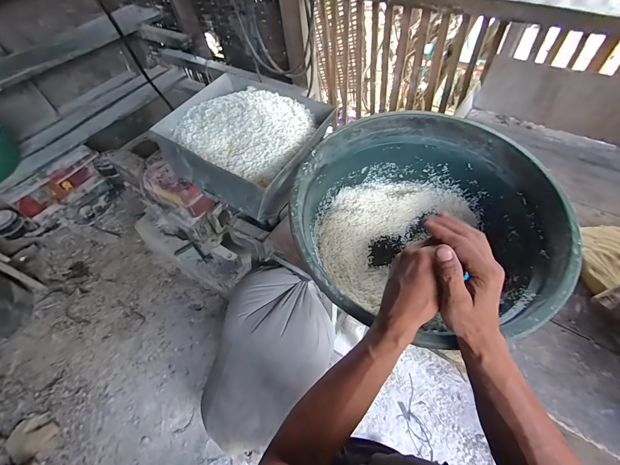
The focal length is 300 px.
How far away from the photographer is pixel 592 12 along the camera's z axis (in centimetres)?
71.3

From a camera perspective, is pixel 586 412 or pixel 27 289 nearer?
pixel 586 412

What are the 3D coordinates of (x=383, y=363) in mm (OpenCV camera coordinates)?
(85, 150, 346)

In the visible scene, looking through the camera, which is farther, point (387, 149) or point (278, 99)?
point (387, 149)

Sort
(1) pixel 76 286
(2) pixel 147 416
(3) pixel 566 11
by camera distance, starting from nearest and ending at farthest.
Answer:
(3) pixel 566 11, (2) pixel 147 416, (1) pixel 76 286

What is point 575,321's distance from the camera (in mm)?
574

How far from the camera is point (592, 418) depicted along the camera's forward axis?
1.571 ft

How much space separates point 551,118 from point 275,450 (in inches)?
42.61

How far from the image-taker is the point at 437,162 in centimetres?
65.0

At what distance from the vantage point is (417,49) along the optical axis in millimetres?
1035

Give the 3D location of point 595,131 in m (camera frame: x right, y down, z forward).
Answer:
(0.794, -0.281, 0.842)

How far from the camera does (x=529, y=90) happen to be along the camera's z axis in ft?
2.85

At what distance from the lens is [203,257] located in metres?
1.50

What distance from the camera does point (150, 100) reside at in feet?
6.04

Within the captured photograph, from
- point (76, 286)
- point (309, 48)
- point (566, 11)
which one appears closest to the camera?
point (566, 11)

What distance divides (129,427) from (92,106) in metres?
1.94

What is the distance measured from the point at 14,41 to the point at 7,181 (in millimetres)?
705

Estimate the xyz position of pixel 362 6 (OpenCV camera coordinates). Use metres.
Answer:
(0.180, -0.769, 1.035)

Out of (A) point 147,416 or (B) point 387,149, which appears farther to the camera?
(A) point 147,416

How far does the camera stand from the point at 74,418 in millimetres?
1321

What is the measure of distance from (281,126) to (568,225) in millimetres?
478

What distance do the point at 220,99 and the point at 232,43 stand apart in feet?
3.55

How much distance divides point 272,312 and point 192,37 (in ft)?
4.67
